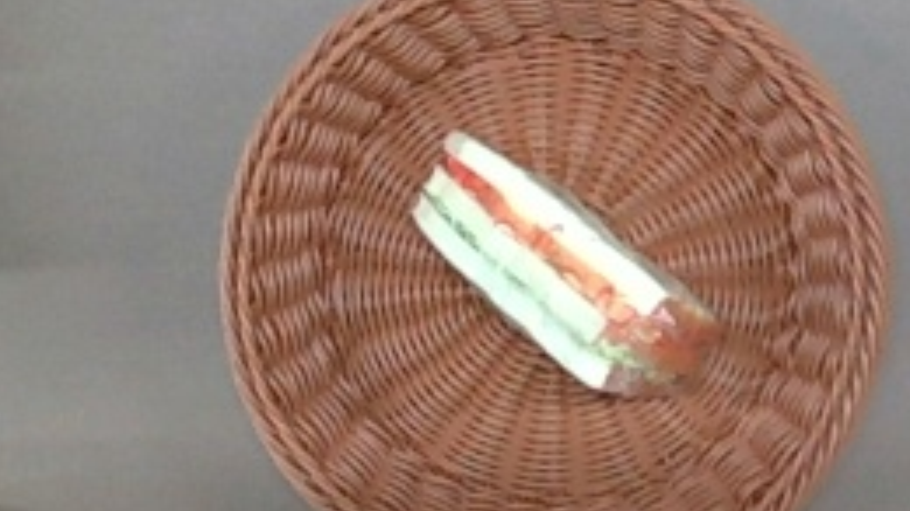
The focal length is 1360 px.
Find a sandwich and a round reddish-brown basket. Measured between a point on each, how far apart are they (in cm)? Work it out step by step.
Sandwich: at (561, 264), depth ≈ 54.6 cm
Round reddish-brown basket: at (292, 344), depth ≈ 62.2 cm
Offset across the image ≈ 13.0 cm
Depth offset = 62.2 - 54.6 = 7.6 cm
Straight-line distance = √(offset across the image² + depth offset²) = √(13.0² + 7.6²) = 15.1 cm
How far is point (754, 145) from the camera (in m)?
0.623
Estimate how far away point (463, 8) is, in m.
0.594
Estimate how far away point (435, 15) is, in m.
0.594
